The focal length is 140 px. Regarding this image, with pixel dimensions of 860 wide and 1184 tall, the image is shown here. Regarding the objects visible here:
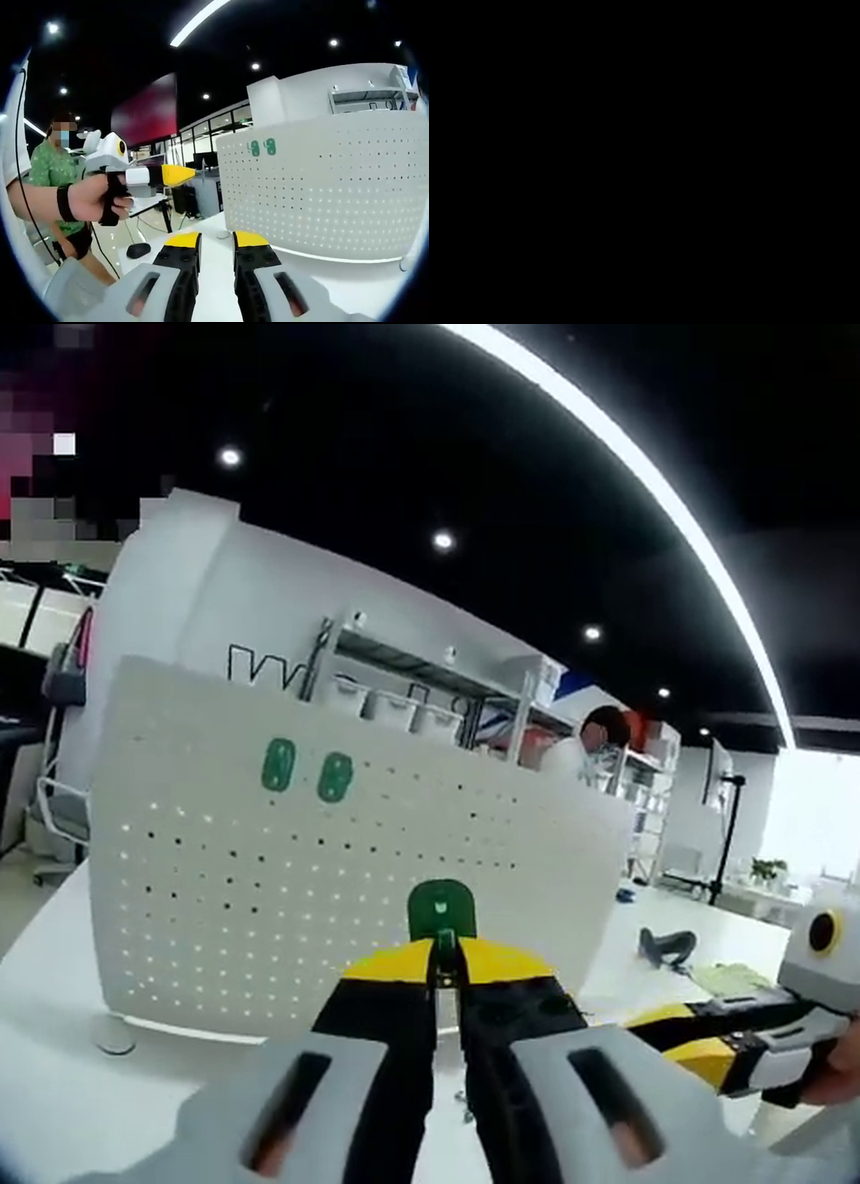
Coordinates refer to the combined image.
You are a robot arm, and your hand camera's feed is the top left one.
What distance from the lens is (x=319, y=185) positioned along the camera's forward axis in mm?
265

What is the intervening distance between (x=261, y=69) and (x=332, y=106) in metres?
1.677

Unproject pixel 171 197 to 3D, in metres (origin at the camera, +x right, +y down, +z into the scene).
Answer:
(-1.357, 0.952, 4.079)

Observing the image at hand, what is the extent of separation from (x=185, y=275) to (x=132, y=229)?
105.85 inches

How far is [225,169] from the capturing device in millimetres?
496

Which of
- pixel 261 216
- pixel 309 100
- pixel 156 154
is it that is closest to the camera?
pixel 261 216

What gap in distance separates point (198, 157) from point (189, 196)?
0.878m

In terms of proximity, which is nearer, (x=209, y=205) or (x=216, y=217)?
(x=216, y=217)

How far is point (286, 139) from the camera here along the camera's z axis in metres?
0.318

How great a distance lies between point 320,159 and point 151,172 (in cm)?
33.3

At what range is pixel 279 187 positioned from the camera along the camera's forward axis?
13.78 inches

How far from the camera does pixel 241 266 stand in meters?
0.062

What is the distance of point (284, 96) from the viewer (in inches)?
95.12

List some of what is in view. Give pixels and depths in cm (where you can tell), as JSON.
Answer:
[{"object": "bench", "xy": [335, 281]}, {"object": "pegboard", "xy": [335, 194], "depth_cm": 23.4}]

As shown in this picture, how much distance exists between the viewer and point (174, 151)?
6.398m

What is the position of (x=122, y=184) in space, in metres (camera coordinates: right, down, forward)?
(-0.129, 0.026, 0.162)

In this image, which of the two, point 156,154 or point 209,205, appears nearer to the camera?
point 156,154

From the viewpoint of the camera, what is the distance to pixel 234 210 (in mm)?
489
